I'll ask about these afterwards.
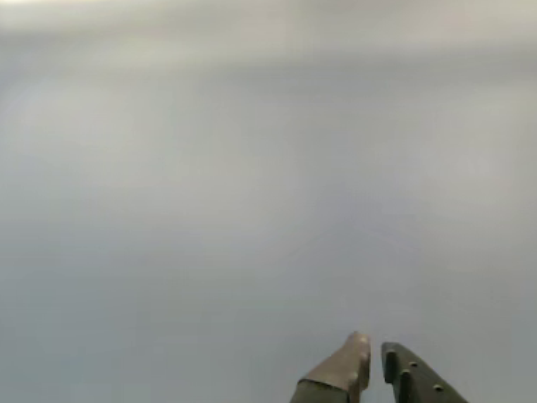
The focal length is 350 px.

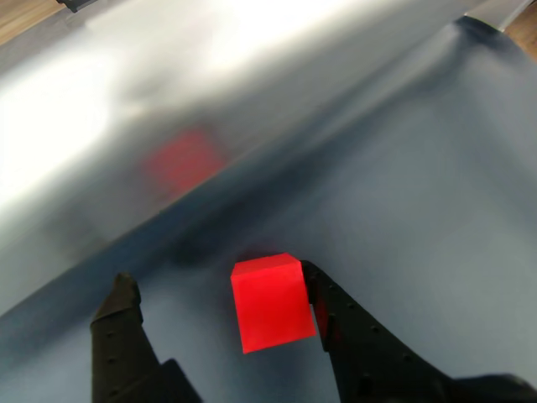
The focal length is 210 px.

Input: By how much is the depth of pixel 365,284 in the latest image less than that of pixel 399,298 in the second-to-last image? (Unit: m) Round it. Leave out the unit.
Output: 0.03
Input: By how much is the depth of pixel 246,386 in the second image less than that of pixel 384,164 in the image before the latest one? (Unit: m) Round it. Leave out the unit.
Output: 0.08
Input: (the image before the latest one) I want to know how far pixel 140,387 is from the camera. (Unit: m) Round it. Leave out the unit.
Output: 0.18
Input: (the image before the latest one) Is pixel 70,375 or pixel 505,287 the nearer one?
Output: pixel 505,287
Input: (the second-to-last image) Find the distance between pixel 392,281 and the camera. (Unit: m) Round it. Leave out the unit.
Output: 0.18
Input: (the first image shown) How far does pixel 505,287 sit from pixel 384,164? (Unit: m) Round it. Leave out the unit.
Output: 0.10
